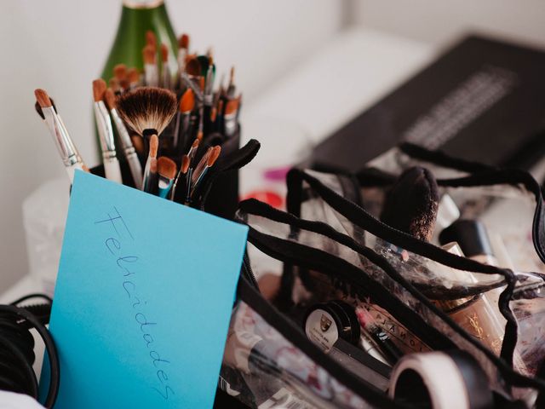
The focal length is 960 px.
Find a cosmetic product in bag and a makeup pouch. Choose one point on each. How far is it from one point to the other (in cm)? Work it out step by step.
Cosmetic product in bag: at (484, 255), depth ≈ 70.0 cm
Makeup pouch: at (360, 294), depth ≈ 65.0 cm
Gap in the image plane ≈ 9.7 cm
Depth gap = 70.0 - 65.0 = 5.0 cm
Total distance = √(gap in the image plane² + depth gap²) = √(9.7² + 5.0²) = 10.9 cm
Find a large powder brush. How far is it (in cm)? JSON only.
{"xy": [413, 204], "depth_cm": 67.8}
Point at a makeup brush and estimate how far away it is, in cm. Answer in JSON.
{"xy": [106, 133], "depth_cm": 66.7}
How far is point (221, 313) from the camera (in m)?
0.602
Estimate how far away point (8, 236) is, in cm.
88.4
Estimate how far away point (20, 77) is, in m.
0.852
